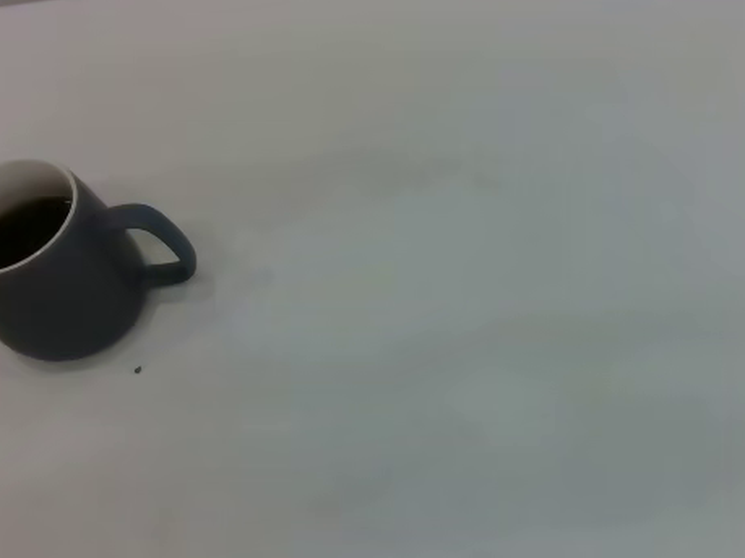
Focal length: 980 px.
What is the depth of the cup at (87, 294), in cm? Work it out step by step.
Actual size ≈ 9.7 cm
Edges: (87, 187), (87, 356)
Apparent size = 356 − 187 = 169 px
Distance from the camera = focal length × actual size ÷ apparent size = 980 × 9.7 ÷ 169 = 56.2 cm
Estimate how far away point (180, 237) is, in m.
0.563
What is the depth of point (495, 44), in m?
0.659
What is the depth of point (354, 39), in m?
0.670
